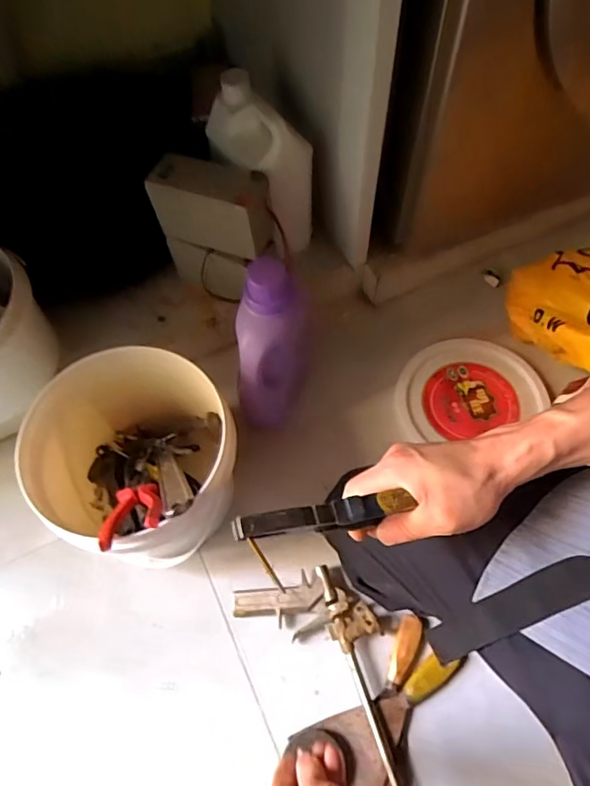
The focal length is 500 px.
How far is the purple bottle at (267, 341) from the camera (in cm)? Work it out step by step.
Edges: (271, 257), (271, 428)
Real span ≈ 21.9 cm
Span in the image = 428 - 257 = 171 px
Depth = focal length × real span / span in the image = 500 × 21.9 / 171 = 64.0 cm
